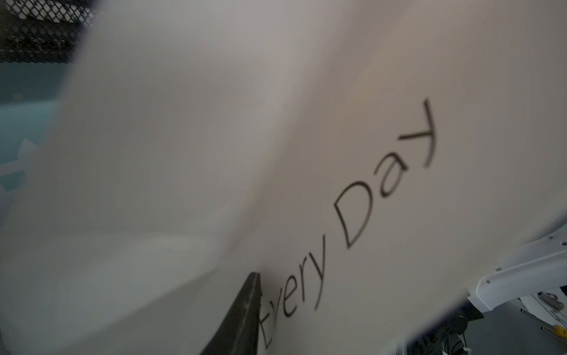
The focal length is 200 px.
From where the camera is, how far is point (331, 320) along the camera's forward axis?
0.065m

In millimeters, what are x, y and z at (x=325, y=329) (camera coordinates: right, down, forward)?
(12, 46, 62)

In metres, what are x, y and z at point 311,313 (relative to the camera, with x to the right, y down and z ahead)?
(0.009, 0.047, 0.070)

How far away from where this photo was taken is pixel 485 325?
49.0cm

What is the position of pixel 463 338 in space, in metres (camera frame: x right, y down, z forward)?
(0.402, 0.353, 0.447)

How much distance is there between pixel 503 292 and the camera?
1.120 ft

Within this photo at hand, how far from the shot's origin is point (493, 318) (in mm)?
513

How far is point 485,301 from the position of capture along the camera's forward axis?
355 mm

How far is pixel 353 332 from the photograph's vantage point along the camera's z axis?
0.202ft

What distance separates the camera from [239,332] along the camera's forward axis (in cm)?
6.3

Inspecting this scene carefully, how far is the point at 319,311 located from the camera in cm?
7.3

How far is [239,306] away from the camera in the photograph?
73 millimetres
